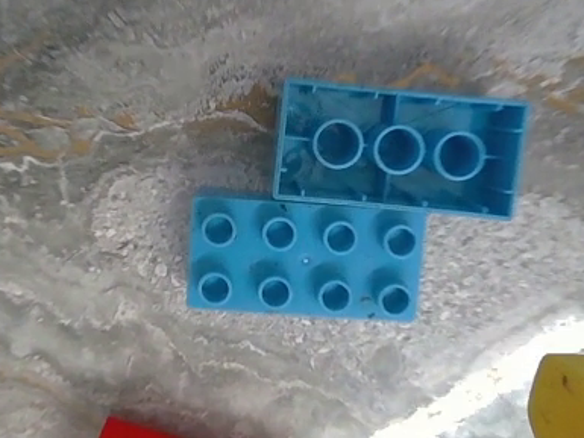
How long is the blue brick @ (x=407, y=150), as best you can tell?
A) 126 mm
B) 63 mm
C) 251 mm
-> B)
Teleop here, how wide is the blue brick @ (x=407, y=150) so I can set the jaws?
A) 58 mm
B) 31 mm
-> B)
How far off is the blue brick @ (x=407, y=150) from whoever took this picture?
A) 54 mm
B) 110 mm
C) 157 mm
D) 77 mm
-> C)
